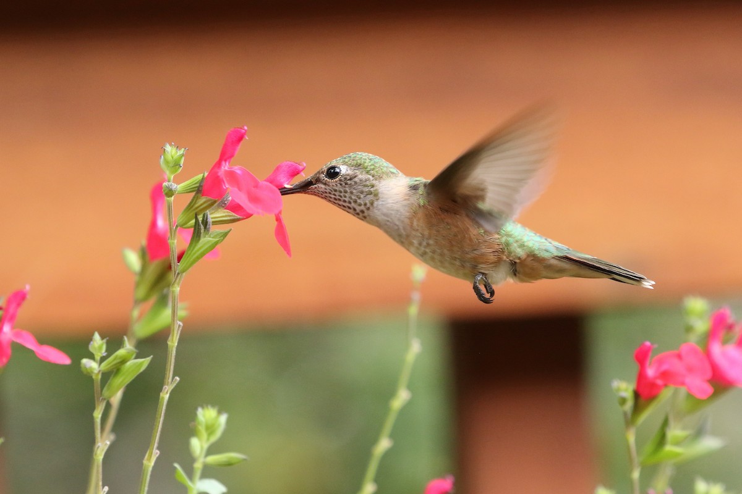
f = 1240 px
Operator: How far off is the hummingbird @ column 467, row 208 from the spot at pixel column 232, row 176, in m?
Robot: ~0.071 m
Operator: Depth to the hummingbird, please. In m, please.
Robot: ~0.287 m
Operator: whether the spot at pixel column 494, row 194 is farther from the viewer than the spot at pixel column 232, row 176
True or false?
Robot: true
